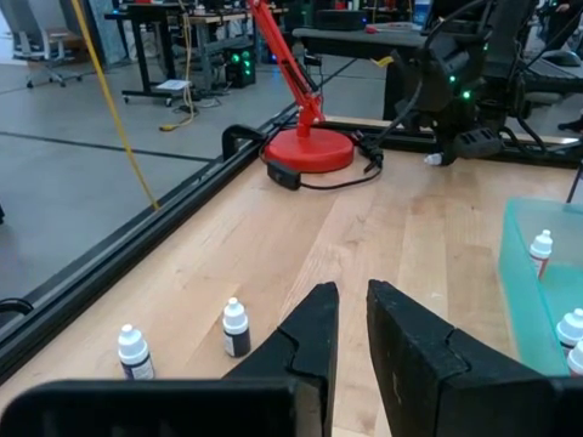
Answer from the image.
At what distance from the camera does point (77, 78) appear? 5.36 meters
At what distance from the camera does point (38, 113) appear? 4.08 meters
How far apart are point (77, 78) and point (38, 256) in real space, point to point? 4.35 meters
